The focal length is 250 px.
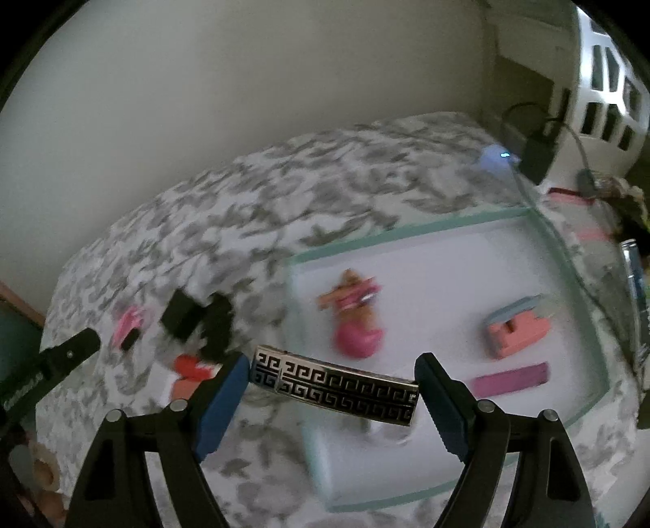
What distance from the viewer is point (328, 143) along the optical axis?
0.388 metres

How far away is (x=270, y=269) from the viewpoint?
0.282 metres

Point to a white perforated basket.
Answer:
[605,94]

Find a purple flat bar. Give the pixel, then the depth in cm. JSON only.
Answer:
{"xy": [510, 380], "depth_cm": 16.4}

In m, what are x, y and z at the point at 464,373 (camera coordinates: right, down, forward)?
(0.119, 0.076, 0.187)

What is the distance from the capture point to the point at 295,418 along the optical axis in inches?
7.86

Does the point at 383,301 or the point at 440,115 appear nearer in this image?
the point at 383,301

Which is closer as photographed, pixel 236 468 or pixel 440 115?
pixel 236 468

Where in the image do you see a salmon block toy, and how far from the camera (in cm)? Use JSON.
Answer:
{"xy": [516, 331], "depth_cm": 17.2}

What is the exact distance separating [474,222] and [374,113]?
358 mm

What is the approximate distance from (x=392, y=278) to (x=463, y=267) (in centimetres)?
7.8

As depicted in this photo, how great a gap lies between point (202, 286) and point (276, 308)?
116 millimetres

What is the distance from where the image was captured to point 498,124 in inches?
14.99

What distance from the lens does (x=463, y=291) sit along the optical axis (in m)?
0.222

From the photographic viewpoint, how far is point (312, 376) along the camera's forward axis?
10.8 cm

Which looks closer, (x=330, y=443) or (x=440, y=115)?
(x=330, y=443)

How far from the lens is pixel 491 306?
0.684ft

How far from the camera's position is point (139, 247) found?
375 millimetres

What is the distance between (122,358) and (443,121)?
2.295 ft

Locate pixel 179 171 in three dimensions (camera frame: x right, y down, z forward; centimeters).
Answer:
(-33.8, -25.8, 44.7)
